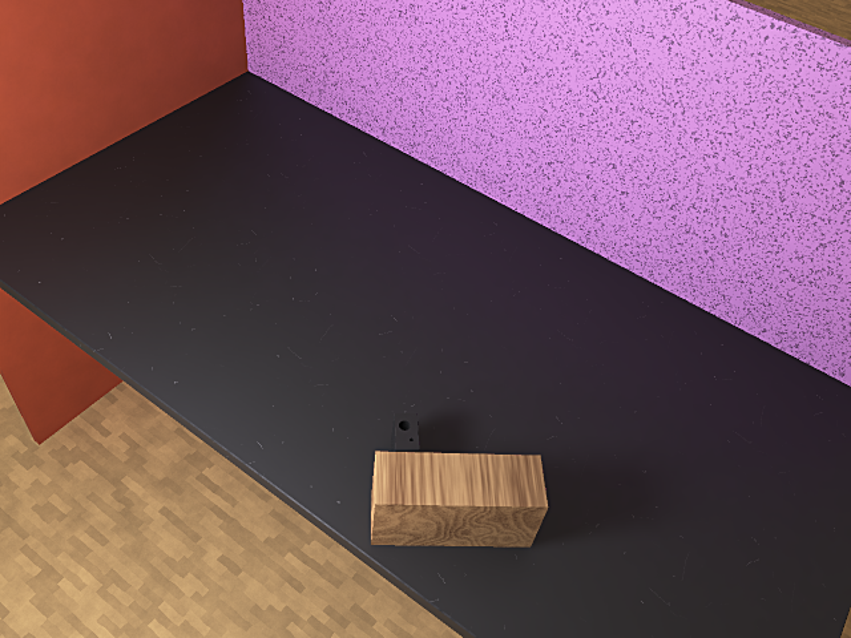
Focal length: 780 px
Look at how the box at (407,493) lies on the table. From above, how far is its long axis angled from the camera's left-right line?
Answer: 2 degrees
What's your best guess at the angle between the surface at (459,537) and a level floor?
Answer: 90 degrees
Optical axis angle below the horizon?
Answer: 48 degrees
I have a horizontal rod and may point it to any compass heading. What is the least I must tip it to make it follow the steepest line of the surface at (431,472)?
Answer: 0 degrees
